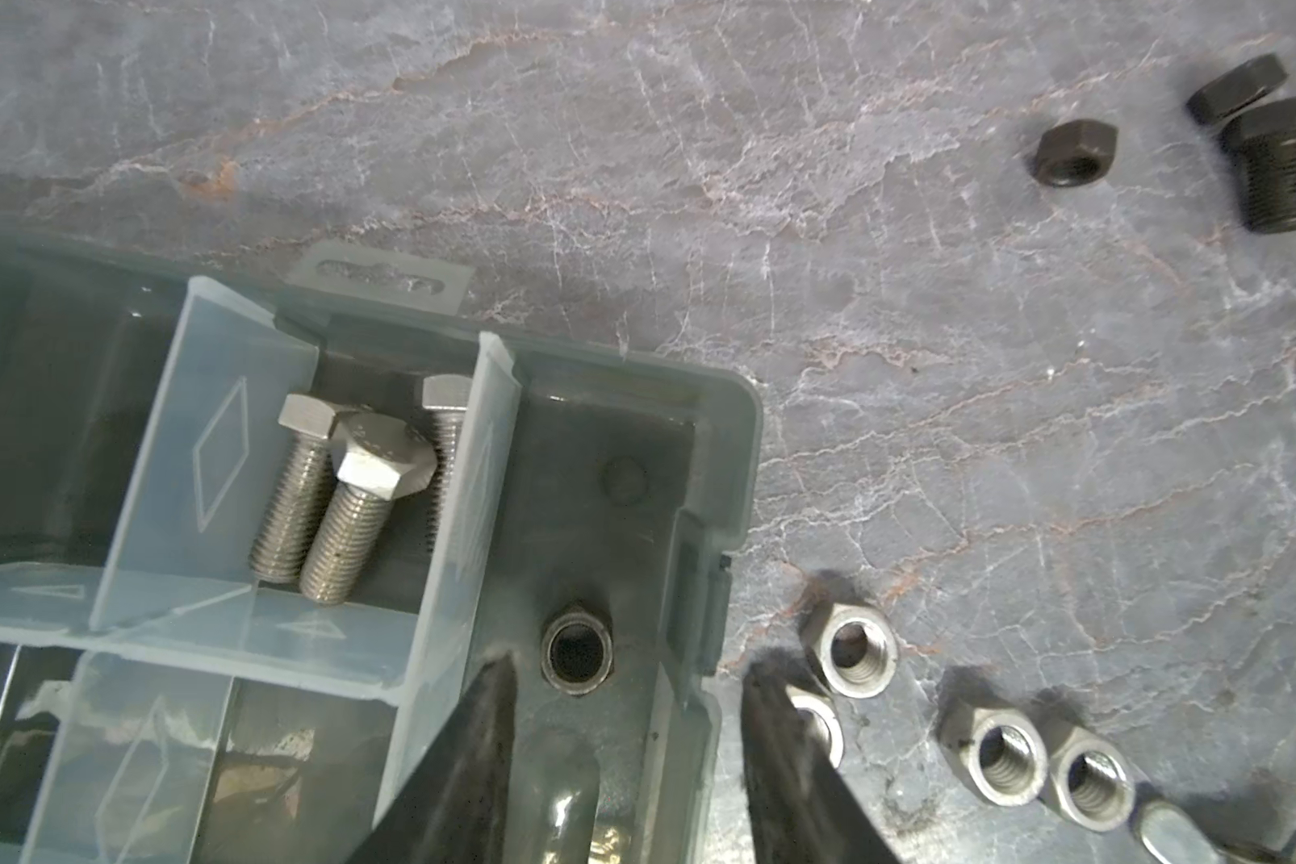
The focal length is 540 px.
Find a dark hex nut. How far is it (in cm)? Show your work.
Position in the image: (579, 649)
Edges: (543, 651), (612, 651)
Apparent size = 612 - 543 = 69 px
Real size: about 2.1 cm
Distance = focal length * real size / apparent size = 540 * 2.1 / 69 = 16.4 cm
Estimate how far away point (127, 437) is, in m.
0.165
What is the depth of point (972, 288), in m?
0.190
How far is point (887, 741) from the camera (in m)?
0.165
